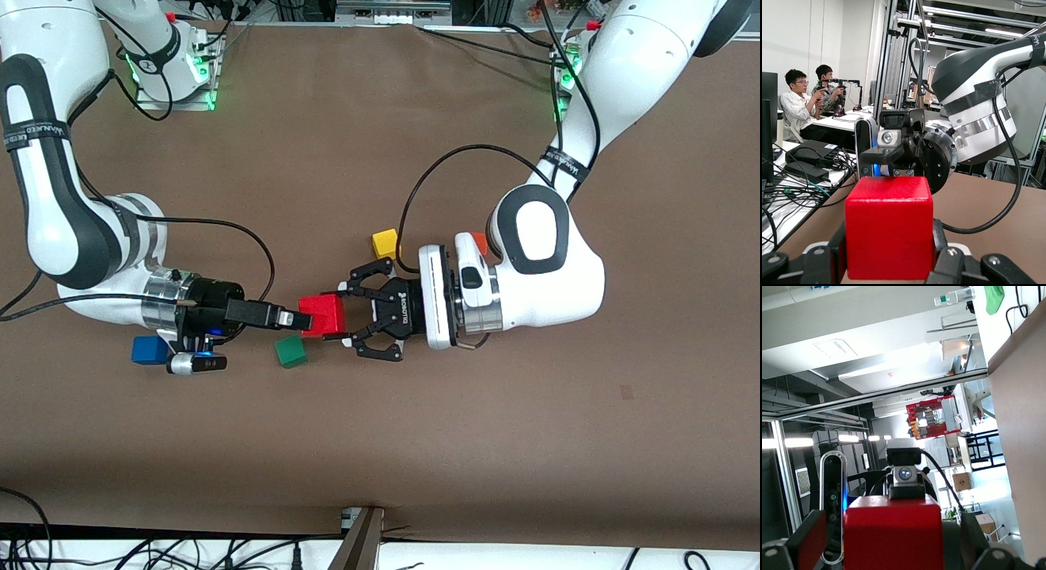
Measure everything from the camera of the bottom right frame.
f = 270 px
- Is the spot at pixel column 1042, row 545 nearer to the camera than the red block at pixel column 892, row 543, or the other way round?
- That's the red block at pixel column 892, row 543.
- Tell me the distance between the red block at pixel column 892, row 543 and the spot at pixel column 869, row 307. Measure in meters.
- About 2.91 m apart.
- Range to the spot at pixel column 898, row 320, in meters?
- Somewhere near 2.75 m.
- What depth does the camera see the spot at pixel column 955, row 525 at, in meters?
- About 0.22 m from the camera.
- Range to the spot at pixel column 900, row 310, in meters?
- That's 2.71 m.
- Let me know the depth of the spot at pixel column 869, row 307. Measure in meters.
- 2.73 m from the camera.
